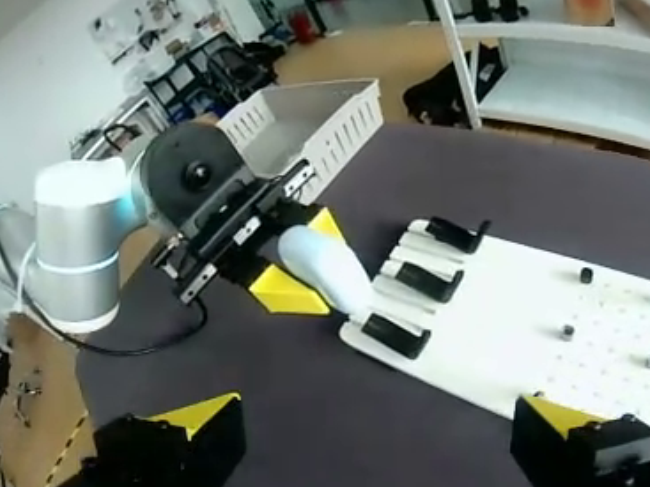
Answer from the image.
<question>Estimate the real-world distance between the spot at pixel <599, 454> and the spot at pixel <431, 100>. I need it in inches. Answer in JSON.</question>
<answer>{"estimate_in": 74.5}</answer>
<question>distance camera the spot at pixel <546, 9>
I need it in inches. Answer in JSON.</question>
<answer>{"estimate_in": 43.0}</answer>
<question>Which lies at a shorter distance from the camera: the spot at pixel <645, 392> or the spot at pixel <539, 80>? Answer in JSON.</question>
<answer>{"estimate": "spot at pixel <645, 392>"}</answer>
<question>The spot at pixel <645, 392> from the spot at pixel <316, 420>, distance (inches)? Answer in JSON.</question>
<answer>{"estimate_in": 11.2}</answer>
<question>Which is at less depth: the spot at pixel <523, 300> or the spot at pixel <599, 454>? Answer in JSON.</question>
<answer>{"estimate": "spot at pixel <599, 454>"}</answer>
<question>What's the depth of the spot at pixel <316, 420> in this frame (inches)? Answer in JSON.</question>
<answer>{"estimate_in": 12.5}</answer>
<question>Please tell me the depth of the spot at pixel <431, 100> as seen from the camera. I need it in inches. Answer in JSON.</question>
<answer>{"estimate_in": 67.8}</answer>
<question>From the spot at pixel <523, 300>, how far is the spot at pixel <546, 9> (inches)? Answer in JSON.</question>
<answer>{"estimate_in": 57.3}</answer>
